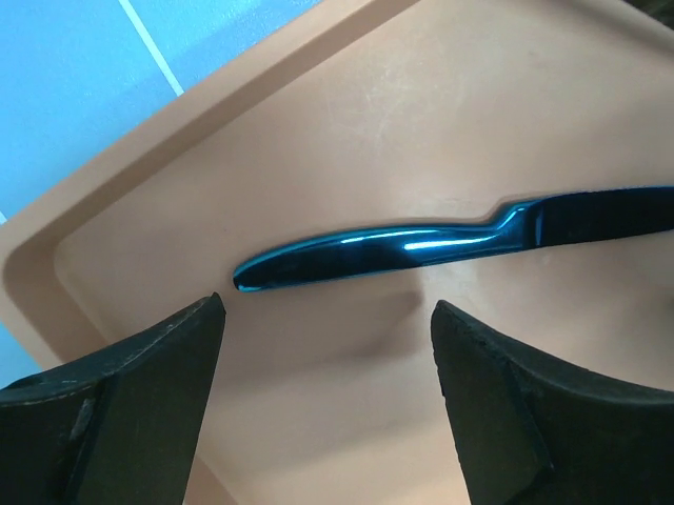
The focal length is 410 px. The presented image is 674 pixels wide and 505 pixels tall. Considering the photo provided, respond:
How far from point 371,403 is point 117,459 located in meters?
0.111

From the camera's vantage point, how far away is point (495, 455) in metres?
0.091

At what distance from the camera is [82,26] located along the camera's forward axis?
0.136 m

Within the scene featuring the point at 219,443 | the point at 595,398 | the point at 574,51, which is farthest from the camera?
the point at 219,443

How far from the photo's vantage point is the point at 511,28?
0.136 m

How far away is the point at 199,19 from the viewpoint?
5.47 inches

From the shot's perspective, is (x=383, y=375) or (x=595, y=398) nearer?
(x=595, y=398)

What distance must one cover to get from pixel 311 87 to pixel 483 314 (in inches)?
4.22

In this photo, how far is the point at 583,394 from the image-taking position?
0.217 ft

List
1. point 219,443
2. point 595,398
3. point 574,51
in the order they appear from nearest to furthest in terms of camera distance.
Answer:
1. point 595,398
2. point 574,51
3. point 219,443

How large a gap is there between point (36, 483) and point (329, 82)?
0.125m

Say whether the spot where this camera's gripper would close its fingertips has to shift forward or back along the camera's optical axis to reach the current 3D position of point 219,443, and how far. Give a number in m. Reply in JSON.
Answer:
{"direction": "forward", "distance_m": 0.019}

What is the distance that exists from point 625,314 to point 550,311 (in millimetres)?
35

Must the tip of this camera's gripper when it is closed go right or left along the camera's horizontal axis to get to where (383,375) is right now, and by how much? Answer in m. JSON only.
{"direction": "right", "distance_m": 0.024}

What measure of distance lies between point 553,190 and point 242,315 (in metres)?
0.125

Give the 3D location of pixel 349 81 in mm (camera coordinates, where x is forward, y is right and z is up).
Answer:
(136, 6, 57)

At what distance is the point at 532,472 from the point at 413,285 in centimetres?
8.8

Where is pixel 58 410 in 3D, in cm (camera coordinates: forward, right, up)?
(6.1, -4.1, -2.3)

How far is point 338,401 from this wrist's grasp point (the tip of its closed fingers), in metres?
0.045

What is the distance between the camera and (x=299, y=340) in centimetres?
15.9

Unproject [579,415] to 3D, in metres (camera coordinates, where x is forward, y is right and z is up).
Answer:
(0.060, 0.037, -0.024)

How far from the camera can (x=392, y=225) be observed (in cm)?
15.0

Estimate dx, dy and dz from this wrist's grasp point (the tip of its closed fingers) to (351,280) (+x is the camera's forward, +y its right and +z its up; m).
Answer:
(0.005, 0.010, 0.009)

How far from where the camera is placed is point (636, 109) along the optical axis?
5.81 inches

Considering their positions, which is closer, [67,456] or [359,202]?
[67,456]

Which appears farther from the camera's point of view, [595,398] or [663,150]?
[663,150]

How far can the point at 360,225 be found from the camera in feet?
0.490
